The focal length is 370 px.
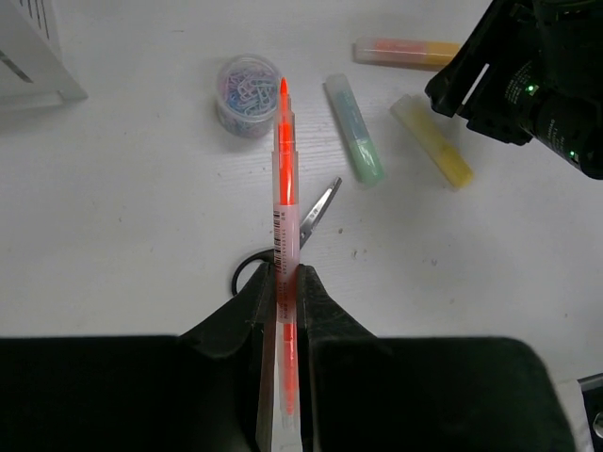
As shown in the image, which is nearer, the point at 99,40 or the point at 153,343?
the point at 153,343

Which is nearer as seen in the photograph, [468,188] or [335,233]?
[335,233]

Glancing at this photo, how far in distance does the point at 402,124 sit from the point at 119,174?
0.948 ft

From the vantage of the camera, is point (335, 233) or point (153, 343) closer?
point (153, 343)

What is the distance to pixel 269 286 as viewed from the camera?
0.116 meters

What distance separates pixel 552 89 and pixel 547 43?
53 millimetres

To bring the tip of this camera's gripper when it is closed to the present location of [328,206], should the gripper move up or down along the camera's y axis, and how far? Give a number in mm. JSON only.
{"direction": "up", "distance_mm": 41}

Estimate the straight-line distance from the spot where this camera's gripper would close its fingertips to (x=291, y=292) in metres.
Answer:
0.015

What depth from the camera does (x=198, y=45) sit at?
0.359 metres

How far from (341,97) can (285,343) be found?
30.5cm

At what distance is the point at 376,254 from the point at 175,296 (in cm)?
19.9

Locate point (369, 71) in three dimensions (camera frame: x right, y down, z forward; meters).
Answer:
(0.071, -0.172, 0.395)

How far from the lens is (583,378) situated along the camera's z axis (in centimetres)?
41.9

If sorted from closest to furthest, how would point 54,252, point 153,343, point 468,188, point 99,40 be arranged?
point 153,343 < point 54,252 < point 99,40 < point 468,188

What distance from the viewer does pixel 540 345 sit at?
41.1 centimetres

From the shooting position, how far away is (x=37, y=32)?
246 mm

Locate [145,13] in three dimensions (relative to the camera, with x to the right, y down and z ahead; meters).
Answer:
(-0.152, -0.209, 0.351)

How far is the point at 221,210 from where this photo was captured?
351mm

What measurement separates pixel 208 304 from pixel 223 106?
177mm

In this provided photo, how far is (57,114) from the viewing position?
32.7cm

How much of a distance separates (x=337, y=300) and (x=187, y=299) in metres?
0.143

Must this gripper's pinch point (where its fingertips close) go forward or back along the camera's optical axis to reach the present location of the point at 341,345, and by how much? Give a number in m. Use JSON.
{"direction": "back", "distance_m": 0.115}

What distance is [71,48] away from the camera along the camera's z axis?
334 millimetres

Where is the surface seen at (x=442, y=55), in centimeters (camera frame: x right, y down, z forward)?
(15.0, -19.2, 39.7)

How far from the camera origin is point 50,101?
32.5 cm

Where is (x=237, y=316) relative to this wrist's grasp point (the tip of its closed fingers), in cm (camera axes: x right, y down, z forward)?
(-1.0, 0.5, -5.9)

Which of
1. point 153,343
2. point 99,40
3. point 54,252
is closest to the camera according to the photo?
point 153,343
